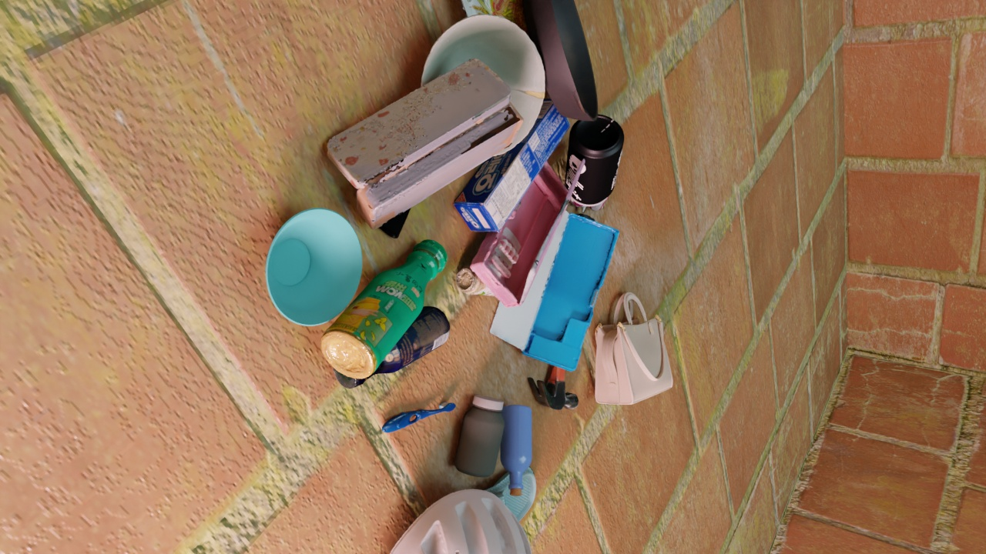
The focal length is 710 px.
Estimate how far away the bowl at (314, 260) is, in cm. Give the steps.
Opposite edges: (313, 208), (313, 326)
Real size parallel to the image plane ~ 12.3 cm
Size in pixels = 326 - 208 = 118 px
Distance = focal length * real size / size in pixels = 710 * 12.3 / 118 = 74.0 cm
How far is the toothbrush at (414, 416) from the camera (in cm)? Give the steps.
Opposite edges: (381, 429), (453, 403)
Real size parallel to the image plane ~ 10.2 cm
Size in pixels = sqrt((453 - 381)**2 + (429 - 403)**2) = 77 px
Distance = focal length * real size / size in pixels = 710 * 10.2 / 77 = 94.1 cm
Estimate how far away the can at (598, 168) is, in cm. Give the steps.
Opposite edges: (598, 114), (584, 208)
Real size parallel to the image plane ~ 14.6 cm
Size in pixels = sqrt((598 - 584)**2 + (208 - 114)**2) = 95 px
Distance = focal length * real size / size in pixels = 710 * 14.6 / 95 = 109.1 cm
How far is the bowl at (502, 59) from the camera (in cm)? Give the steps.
Opposite edges: (436, 40), (533, 127)
Real size parallel to the image plane ~ 16.3 cm
Size in pixels = sqrt((533 - 436)**2 + (127 - 40)**2) = 130 px
Distance = focal length * real size / size in pixels = 710 * 16.3 / 130 = 89.0 cm
